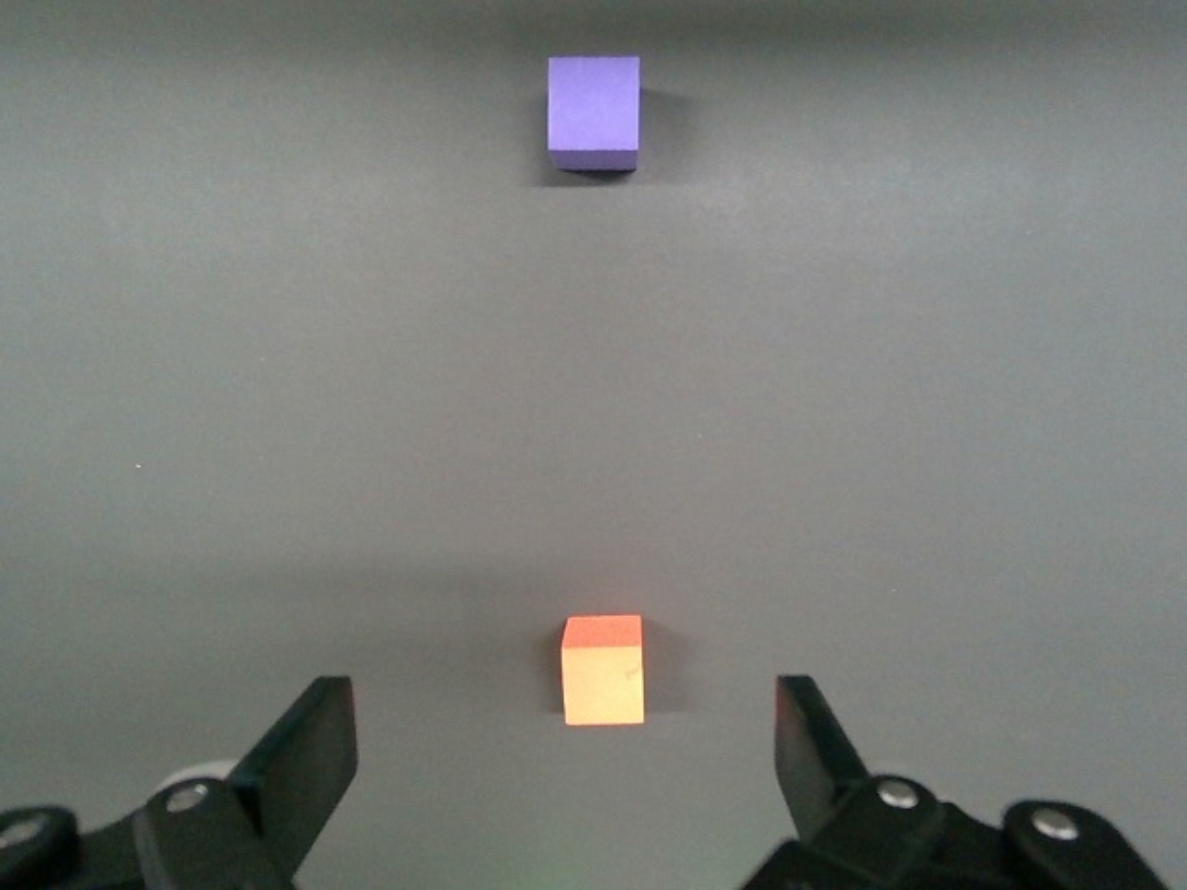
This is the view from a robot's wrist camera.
Determine whether the purple block at column 590, row 91 is narrower than 30mm. Write 1 for yes and 0 for no.
0
Range to the orange block at column 603, row 644?
Approximately 542mm.
Do you know how wide the orange block at column 603, row 644 is?
Approximately 60mm.
Straight-line distance, the orange block at column 603, row 644 to the purple block at column 590, row 91?
Approximately 391mm.
